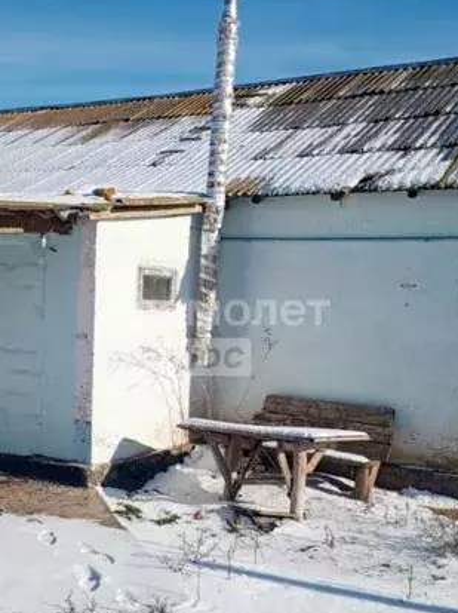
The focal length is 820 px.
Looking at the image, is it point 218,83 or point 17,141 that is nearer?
point 218,83

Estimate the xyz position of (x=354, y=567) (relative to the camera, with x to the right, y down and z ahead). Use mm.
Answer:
(986, 2042, 6320)

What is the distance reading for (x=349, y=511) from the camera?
798 centimetres

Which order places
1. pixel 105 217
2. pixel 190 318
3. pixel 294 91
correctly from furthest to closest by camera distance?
pixel 294 91
pixel 190 318
pixel 105 217

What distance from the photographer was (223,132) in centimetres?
977

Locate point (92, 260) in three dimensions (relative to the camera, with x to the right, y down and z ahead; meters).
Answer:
(-1.35, -0.45, 8.10)

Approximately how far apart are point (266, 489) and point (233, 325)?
223 cm

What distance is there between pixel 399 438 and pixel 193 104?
736cm

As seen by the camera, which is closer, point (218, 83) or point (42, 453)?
point (42, 453)

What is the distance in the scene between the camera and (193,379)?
9.74m

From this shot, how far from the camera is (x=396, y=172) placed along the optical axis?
29.7 feet

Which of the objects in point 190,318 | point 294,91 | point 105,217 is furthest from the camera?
point 294,91

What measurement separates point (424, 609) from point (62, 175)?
27.1 feet

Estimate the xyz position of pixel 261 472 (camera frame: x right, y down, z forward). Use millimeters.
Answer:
(344, 1757, 8572)

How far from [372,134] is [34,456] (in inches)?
224

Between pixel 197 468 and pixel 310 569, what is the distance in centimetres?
302

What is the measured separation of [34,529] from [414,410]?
422 centimetres

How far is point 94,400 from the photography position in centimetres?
810

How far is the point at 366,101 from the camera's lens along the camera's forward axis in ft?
38.0

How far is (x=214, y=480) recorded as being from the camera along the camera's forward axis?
8737 millimetres

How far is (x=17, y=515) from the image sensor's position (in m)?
7.06

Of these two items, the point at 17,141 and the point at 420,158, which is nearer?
the point at 420,158

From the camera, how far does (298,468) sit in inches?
297
